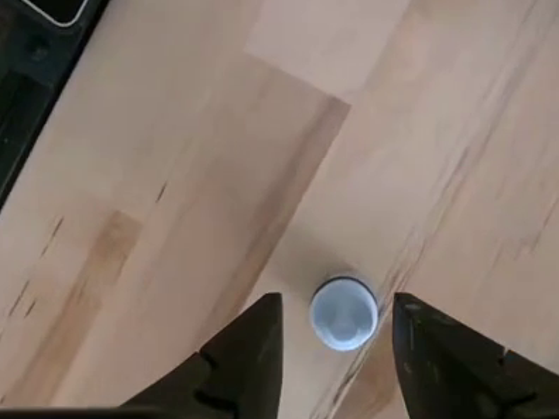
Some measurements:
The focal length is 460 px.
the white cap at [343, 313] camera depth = 12.0 cm
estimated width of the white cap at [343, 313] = 1.9 cm
